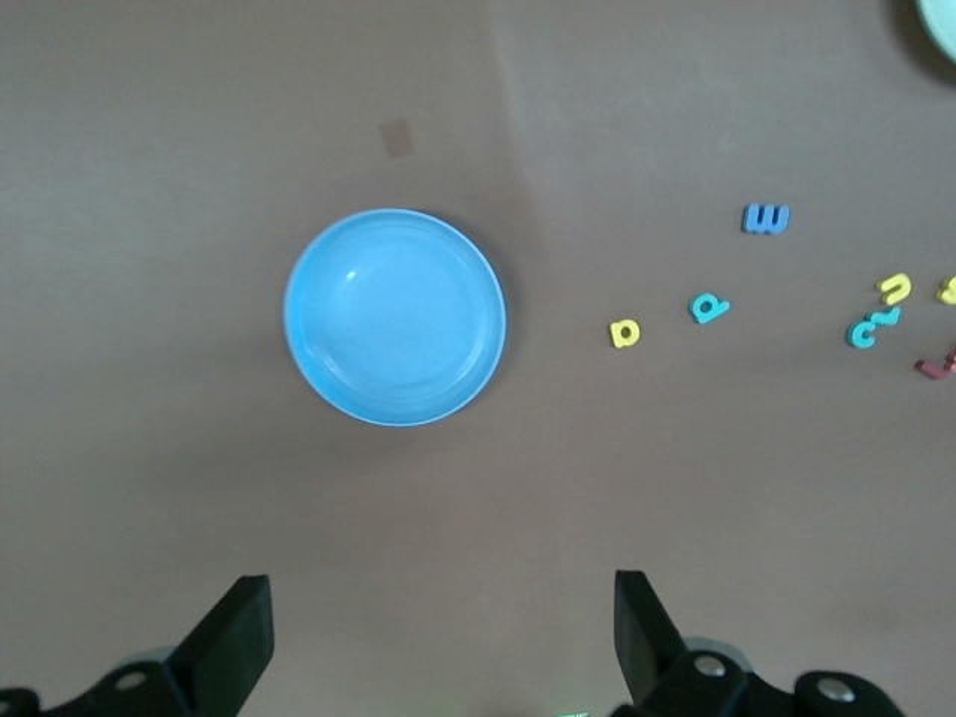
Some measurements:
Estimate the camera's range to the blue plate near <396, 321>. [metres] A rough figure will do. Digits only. 0.54
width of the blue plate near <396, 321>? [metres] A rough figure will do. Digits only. 0.20
